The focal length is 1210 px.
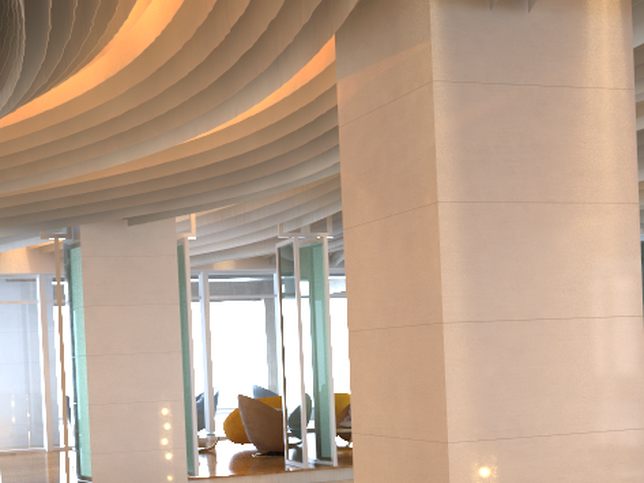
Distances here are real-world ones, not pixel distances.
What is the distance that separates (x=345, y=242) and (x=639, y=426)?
81.3 inches

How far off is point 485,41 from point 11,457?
16.3 meters

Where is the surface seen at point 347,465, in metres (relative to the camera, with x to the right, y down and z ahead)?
(0.36, 3.12, 16.58)

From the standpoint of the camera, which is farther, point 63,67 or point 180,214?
point 180,214

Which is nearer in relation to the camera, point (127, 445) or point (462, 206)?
point (462, 206)

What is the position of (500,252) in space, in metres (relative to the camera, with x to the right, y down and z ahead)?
(0.94, 0.06, 6.44)

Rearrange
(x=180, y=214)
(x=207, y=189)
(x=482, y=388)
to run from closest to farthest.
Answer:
(x=482, y=388)
(x=207, y=189)
(x=180, y=214)

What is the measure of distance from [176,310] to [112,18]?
27.7ft

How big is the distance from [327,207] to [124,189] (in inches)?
108

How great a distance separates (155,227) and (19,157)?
167 inches

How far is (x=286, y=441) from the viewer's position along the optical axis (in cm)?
1725

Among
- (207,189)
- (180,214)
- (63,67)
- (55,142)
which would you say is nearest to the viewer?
(63,67)

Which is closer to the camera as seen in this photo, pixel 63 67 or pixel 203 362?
pixel 63 67

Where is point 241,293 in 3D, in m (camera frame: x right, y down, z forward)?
(-1.60, 1.03, 24.05)

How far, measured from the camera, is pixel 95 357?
15141 mm

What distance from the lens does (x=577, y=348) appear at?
21.5ft

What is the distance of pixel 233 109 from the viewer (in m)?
8.99

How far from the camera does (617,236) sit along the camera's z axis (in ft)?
22.1

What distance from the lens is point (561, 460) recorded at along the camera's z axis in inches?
254

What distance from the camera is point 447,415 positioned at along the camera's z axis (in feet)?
20.4

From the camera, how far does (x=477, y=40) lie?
6.52 metres

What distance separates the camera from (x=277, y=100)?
1050cm

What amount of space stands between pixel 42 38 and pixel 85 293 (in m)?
8.16
